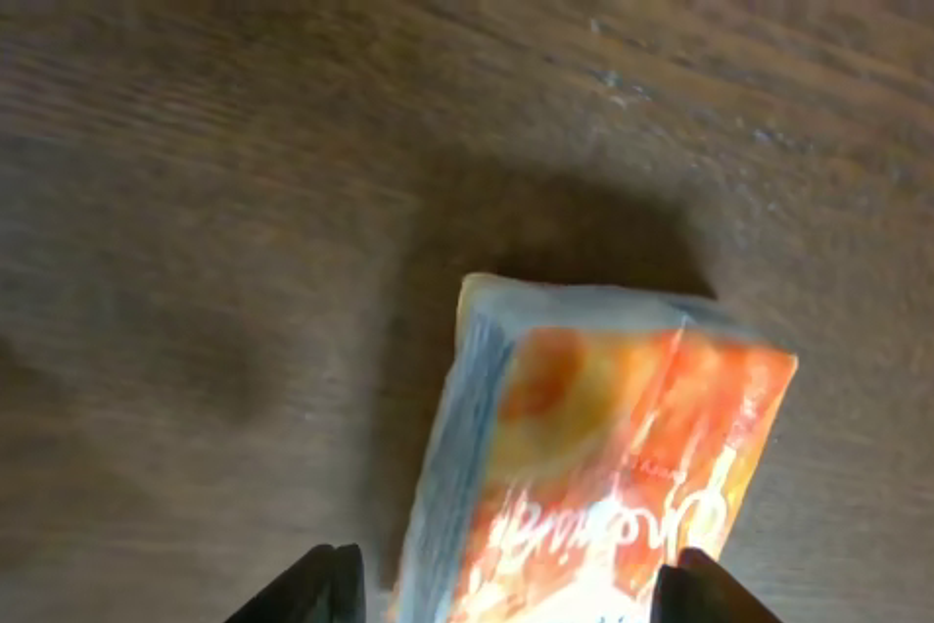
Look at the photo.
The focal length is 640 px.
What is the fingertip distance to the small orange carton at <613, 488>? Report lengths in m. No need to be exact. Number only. 0.02
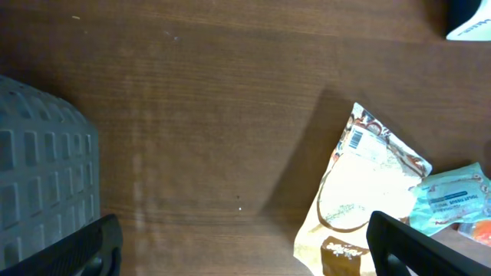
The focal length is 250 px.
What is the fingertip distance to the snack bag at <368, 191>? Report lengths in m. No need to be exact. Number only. 0.28
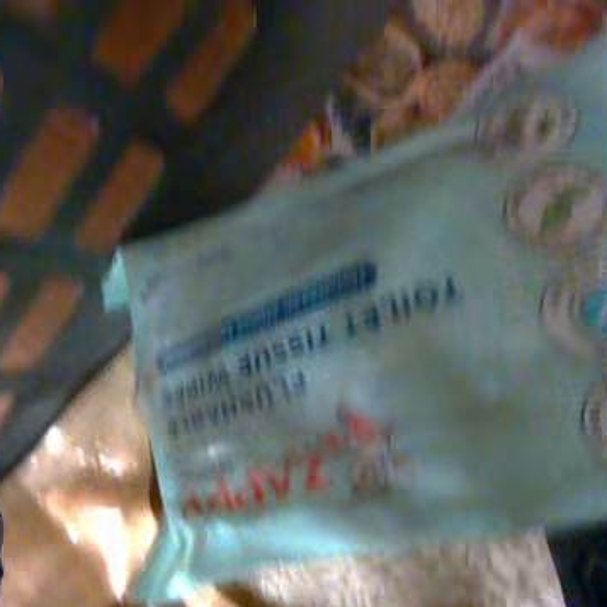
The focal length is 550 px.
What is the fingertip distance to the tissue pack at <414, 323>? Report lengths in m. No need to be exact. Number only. 0.04
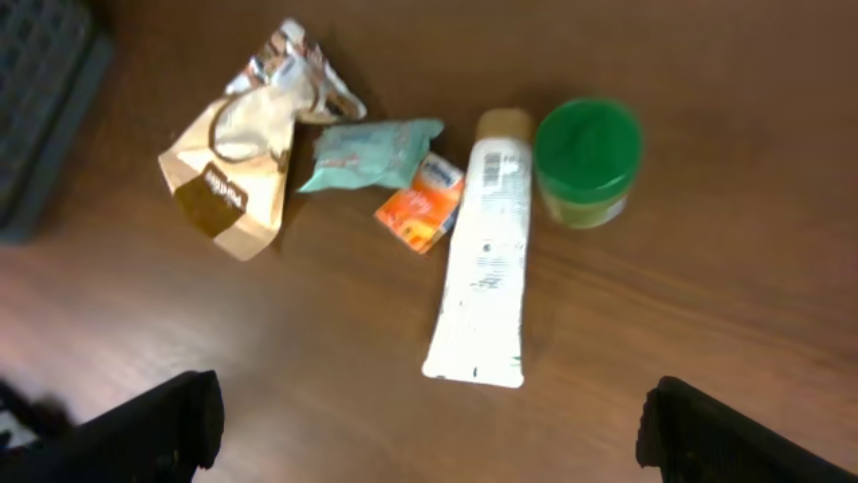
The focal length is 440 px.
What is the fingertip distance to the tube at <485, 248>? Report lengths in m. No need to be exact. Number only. 0.24
